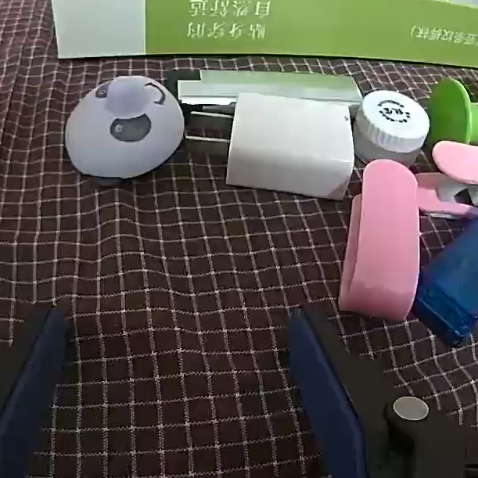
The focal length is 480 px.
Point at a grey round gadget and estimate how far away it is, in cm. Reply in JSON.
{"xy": [127, 126], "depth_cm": 14.8}
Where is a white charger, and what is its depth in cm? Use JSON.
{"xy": [287, 143], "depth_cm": 14.5}
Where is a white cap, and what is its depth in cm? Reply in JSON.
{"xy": [392, 126], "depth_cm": 15.3}
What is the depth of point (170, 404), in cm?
10.7
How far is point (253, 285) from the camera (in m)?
0.131
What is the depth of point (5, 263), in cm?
13.3
